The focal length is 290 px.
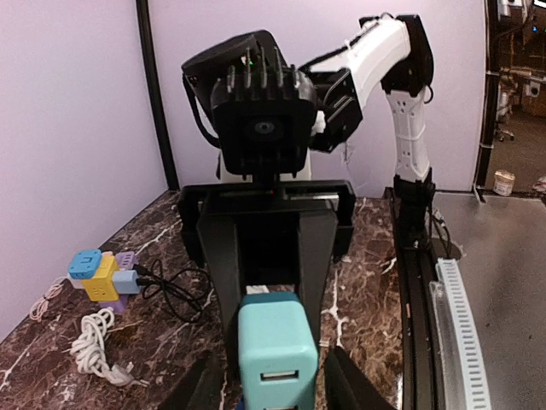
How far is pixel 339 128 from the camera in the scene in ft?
0.79

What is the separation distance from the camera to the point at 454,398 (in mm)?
266

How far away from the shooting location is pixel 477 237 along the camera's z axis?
0.55 m

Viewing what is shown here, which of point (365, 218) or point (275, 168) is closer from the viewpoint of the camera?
point (275, 168)

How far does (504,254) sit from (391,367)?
39.0 centimetres

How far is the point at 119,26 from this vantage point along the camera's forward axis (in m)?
0.70

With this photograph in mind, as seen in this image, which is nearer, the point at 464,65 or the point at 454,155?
the point at 464,65

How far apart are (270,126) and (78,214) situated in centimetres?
72.8

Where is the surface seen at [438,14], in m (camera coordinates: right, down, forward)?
(0.444, -0.493, 0.552)

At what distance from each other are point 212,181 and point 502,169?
94.8 centimetres

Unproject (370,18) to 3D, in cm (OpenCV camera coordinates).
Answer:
(15.3, -27.4, 34.9)

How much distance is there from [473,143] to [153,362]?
92.0 cm

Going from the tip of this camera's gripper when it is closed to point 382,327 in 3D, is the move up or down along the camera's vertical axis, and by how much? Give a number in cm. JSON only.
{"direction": "down", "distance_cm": 13.2}

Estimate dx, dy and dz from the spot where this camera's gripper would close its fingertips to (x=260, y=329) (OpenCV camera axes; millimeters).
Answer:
(-4, -10, 6)

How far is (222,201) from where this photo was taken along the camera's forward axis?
0.16m

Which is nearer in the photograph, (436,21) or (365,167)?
(436,21)

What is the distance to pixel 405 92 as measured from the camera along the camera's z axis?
1.328ft

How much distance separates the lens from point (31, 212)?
0.51 meters

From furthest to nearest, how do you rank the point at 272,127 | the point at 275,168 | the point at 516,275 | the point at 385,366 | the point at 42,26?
the point at 42,26
the point at 516,275
the point at 385,366
the point at 275,168
the point at 272,127

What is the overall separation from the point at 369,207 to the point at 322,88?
551 millimetres

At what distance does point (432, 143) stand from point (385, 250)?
38.0 centimetres

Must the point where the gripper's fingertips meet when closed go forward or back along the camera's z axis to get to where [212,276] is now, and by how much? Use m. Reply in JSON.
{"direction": "forward", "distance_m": 0.039}

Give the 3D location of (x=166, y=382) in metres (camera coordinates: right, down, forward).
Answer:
(-0.141, 0.249, 0.349)

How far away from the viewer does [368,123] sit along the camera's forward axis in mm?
761

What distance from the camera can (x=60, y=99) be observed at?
56.0 centimetres

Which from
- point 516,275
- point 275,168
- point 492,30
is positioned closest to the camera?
point 275,168

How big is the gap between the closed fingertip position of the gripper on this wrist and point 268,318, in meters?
0.02
